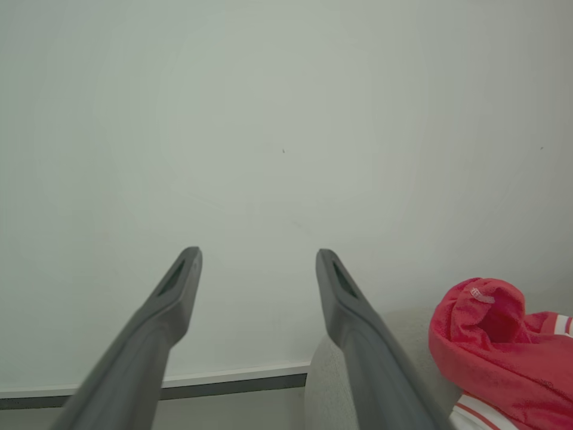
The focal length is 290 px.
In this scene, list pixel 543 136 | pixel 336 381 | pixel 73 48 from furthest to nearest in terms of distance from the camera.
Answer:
pixel 543 136
pixel 73 48
pixel 336 381

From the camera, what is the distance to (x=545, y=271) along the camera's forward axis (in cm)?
71.7

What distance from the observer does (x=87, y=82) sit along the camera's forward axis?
543mm

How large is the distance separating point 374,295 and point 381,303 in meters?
0.03

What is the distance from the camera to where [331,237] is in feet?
2.15

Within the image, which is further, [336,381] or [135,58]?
[135,58]

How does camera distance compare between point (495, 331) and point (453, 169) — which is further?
point (453, 169)

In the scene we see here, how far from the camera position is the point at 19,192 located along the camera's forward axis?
1.875ft

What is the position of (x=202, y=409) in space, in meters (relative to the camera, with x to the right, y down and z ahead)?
(-0.209, 0.488, 0.673)

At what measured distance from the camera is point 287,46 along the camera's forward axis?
0.57 metres

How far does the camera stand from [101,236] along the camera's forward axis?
0.61 meters

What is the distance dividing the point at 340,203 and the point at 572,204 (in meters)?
0.53

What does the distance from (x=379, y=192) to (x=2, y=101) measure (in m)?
0.79

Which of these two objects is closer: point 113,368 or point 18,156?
point 113,368

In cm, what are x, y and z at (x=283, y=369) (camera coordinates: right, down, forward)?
(-0.7, 39.0, 70.9)

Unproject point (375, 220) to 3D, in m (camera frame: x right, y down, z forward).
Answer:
(0.193, 0.012, 0.656)

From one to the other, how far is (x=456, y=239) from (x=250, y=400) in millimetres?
631

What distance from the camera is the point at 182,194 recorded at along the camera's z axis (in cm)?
60.6

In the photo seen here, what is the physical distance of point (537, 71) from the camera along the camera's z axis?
24.12 inches

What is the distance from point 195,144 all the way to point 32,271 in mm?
484

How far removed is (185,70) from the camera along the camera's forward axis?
558 millimetres

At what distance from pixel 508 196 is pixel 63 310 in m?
1.05

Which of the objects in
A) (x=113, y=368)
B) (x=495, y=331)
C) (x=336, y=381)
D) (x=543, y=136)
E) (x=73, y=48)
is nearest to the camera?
(x=113, y=368)
